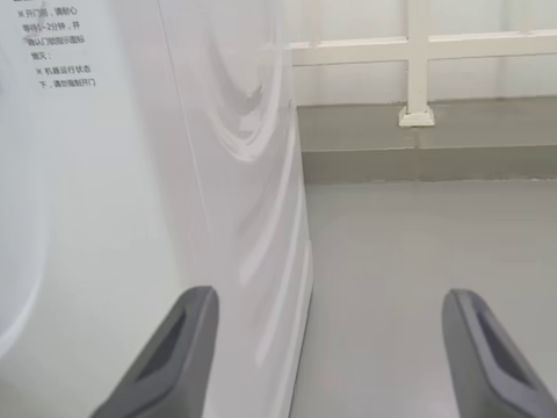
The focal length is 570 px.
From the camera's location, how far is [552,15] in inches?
44.79

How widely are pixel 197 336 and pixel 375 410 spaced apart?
2.040 ft

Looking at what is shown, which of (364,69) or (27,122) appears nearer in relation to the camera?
(27,122)

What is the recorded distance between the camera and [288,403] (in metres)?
0.659

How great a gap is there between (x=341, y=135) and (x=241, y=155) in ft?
2.605

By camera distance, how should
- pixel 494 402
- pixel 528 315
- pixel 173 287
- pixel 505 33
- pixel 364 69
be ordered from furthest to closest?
pixel 364 69 > pixel 505 33 > pixel 528 315 > pixel 173 287 > pixel 494 402

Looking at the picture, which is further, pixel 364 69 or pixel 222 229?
pixel 364 69

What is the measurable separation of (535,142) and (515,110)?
0.166 meters

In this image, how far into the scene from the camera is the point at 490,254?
914 millimetres

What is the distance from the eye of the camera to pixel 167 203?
328 millimetres

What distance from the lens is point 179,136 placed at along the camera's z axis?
34.6 centimetres

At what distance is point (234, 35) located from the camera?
456 mm

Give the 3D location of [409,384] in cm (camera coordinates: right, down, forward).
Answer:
(16.1, 21.8, 68.9)

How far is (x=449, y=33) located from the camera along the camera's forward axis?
119.3cm

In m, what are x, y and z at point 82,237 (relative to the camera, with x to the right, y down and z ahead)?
(-0.115, 0.017, 0.342)

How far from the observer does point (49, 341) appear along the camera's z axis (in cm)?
39.0

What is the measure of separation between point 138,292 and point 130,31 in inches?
6.00

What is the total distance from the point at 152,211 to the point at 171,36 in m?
0.100

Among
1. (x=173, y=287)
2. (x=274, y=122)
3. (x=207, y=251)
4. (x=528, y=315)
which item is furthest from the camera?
(x=528, y=315)

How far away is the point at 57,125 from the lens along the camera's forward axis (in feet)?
1.015

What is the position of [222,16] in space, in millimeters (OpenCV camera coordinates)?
(-40, -138, 427)

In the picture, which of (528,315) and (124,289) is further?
(528,315)

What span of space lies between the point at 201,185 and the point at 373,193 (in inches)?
32.02
